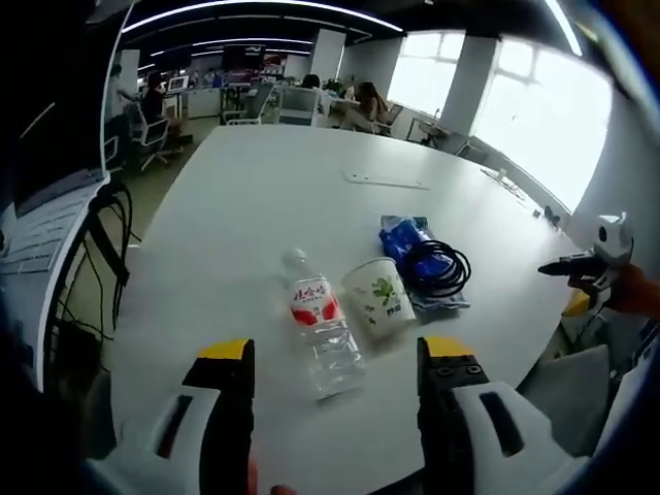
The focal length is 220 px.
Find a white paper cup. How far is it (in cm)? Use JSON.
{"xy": [374, 289], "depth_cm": 23.1}
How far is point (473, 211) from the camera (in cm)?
60.5
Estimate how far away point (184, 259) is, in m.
0.264
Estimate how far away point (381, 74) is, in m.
3.780
